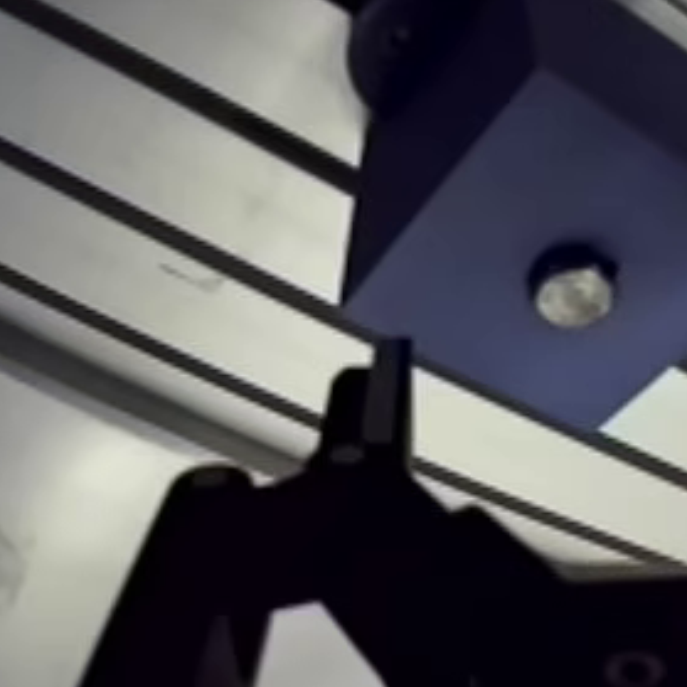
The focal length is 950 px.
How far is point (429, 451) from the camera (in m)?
0.350
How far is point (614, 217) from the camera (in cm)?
19.2
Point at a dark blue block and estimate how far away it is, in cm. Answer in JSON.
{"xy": [565, 136], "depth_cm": 17.9}
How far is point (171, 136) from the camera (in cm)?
26.4
